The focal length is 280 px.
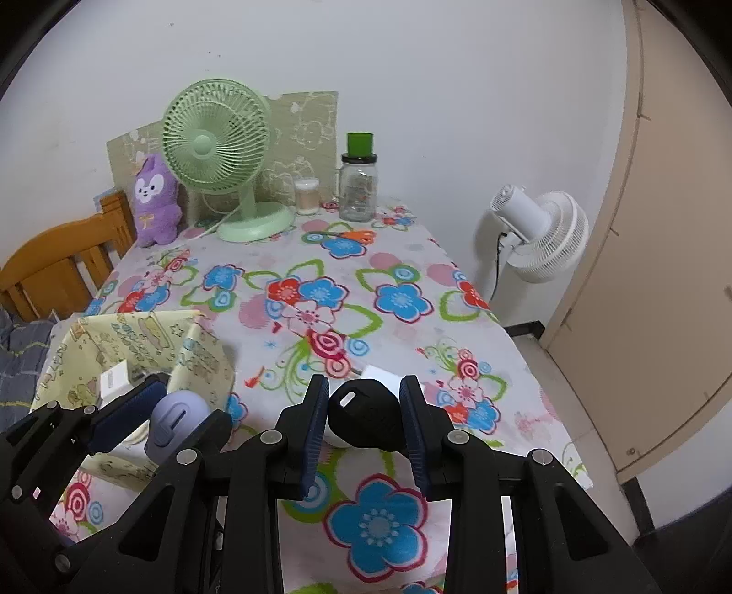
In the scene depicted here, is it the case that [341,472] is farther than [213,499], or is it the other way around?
[341,472]

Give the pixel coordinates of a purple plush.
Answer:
[155,201]

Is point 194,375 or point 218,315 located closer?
point 194,375

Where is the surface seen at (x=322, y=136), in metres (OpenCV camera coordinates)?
(-0.095, -0.408, 0.554)

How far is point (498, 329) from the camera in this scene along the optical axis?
0.35 metres

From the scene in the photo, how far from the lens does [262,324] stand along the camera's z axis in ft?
1.12

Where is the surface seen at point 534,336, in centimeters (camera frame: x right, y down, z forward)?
(92.2, 12.3, 132.2)

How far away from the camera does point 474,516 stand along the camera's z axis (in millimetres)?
47

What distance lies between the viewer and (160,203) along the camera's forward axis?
465mm

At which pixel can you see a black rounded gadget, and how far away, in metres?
[366,413], 0.113 metres

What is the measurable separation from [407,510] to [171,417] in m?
0.19

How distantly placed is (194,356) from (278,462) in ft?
0.55

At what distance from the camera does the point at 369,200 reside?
21.45 inches

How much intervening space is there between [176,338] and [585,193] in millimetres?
1271

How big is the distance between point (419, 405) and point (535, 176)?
93.8 centimetres

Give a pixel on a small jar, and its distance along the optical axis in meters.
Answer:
(306, 196), 0.574 meters

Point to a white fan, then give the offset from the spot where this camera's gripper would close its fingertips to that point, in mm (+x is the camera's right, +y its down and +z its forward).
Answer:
[540,228], offset (460, -258, 480)

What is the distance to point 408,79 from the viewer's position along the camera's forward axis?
48.3cm

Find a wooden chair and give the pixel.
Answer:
[55,269]

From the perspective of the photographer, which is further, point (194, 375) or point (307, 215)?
point (307, 215)

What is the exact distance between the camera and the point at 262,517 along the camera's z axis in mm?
48

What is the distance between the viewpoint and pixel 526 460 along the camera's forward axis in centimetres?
6.6

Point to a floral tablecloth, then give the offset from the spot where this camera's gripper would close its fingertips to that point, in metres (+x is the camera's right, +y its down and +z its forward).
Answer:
[389,292], offset (0.035, -0.066, 0.270)
